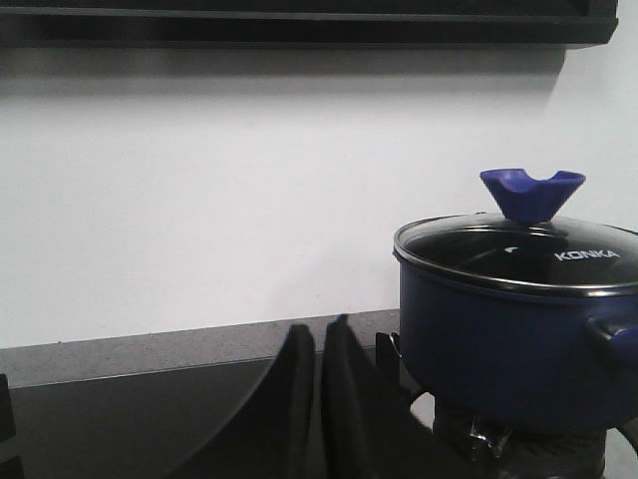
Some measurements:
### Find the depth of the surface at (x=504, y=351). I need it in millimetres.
Approximately 264 mm.

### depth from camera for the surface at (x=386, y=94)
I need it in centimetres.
I'd say 54.7 cm.

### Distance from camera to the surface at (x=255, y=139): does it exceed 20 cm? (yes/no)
Yes

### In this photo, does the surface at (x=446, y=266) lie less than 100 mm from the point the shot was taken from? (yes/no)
No

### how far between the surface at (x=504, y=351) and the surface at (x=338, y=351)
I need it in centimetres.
I get 20.1 cm.

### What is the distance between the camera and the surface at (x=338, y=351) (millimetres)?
Close to 93 mm.

